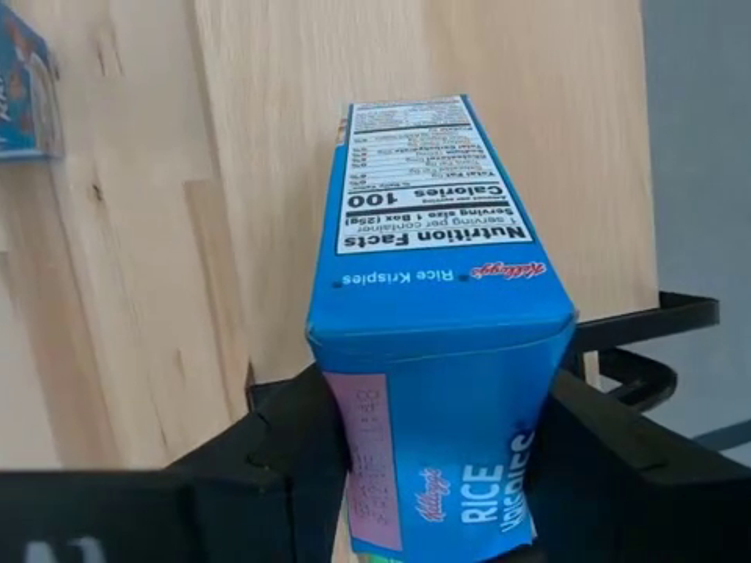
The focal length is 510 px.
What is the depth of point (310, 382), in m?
0.086
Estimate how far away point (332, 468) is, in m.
0.084
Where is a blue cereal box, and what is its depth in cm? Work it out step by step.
Pixel: (438, 335)
Edges: (307, 329), (573, 329)
Span in the image = 573 - 307 = 266 px
Actual span ≈ 3.7 cm
Distance = focal length * actual span / span in the image = 510 * 3.7 / 266 = 7.1 cm
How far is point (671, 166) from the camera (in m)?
1.332
